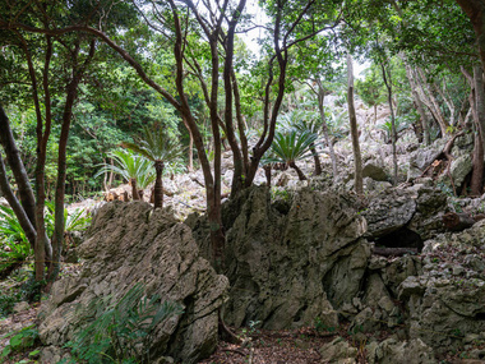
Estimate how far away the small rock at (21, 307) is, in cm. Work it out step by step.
Edges: (13, 309), (29, 305)
Real size ≈ 27.7 cm
Apparent size = √((29 − 13)² + (309 − 305)²) = 16 px
Focal length ≈ 320 px
Depth = focal length × real size / apparent size = 320 × 27.7 / 16 = 554.0 cm
